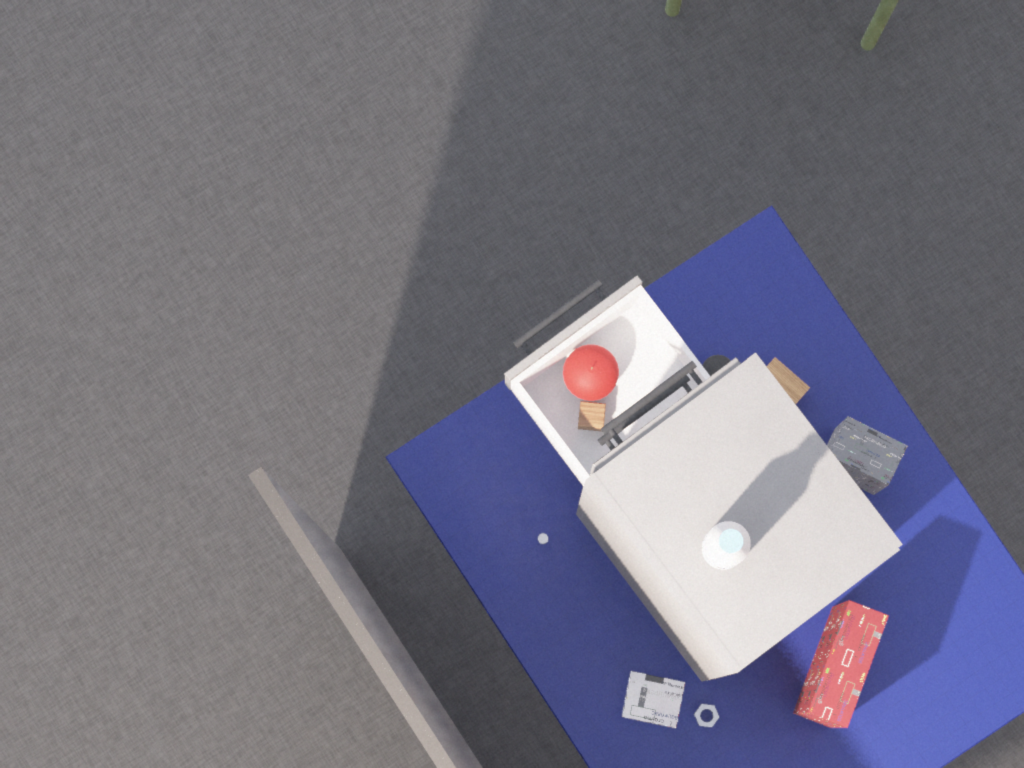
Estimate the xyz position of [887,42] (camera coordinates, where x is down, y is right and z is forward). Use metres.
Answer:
(-0.654, 0.720, 4.939)

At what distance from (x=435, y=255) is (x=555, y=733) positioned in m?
0.926

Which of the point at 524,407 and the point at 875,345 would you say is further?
the point at 875,345

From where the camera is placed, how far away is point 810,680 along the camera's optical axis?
3.779 meters

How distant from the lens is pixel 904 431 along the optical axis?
12.815 ft

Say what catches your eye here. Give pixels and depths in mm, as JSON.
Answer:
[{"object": "block", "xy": [591, 416], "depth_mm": 3722}]

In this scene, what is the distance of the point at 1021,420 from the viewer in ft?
15.882

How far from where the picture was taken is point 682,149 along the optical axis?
4.911 meters

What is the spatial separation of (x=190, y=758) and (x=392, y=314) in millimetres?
908

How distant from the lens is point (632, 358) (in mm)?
3771

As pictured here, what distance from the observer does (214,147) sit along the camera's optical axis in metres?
4.914

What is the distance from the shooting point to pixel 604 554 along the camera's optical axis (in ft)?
12.737

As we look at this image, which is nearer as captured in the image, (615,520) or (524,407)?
(615,520)

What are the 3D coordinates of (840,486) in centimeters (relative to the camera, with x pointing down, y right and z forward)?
(13.3, 42.7, 334.9)

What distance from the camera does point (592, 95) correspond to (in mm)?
4926

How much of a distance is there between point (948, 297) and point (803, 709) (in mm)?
1374

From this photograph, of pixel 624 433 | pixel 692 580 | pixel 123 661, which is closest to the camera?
pixel 692 580

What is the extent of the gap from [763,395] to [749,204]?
157.7 cm
